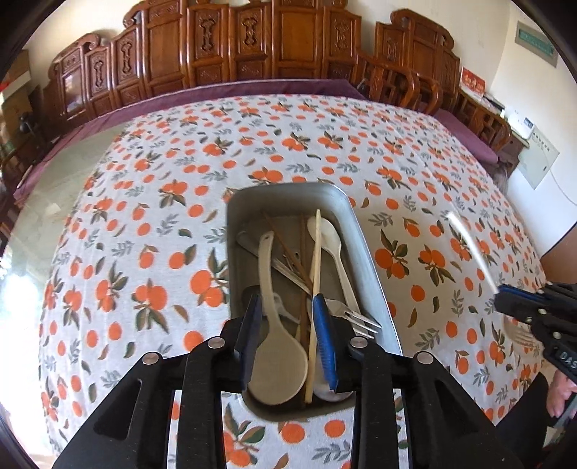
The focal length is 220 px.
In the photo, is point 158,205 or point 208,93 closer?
point 158,205

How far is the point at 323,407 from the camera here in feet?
0.44

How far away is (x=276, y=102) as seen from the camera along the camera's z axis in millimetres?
470

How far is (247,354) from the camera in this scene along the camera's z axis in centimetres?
7.8

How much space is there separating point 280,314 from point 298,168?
220 mm

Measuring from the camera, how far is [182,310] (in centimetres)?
19.9

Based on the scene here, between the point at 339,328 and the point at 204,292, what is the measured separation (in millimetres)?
164

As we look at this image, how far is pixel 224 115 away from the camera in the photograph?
0.42 metres

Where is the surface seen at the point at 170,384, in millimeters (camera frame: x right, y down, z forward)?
(-44, 52, 62)

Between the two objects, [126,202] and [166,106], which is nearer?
[126,202]

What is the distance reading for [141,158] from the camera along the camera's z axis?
33.2 cm

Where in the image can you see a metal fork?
[355, 318]

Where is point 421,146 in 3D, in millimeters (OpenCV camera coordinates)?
(315, -234, 417)

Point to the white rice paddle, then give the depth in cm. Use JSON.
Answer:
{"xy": [276, 346], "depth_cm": 17.6}

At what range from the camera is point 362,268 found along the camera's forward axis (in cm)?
19.8

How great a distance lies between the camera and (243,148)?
34.5 cm

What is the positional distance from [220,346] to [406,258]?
0.802 ft

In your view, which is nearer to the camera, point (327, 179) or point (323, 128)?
point (327, 179)

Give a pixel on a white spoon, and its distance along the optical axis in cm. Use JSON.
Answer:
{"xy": [334, 241], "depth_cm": 23.4}

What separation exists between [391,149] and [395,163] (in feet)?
0.17

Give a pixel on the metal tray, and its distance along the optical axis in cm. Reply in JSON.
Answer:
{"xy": [364, 245], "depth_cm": 18.9}
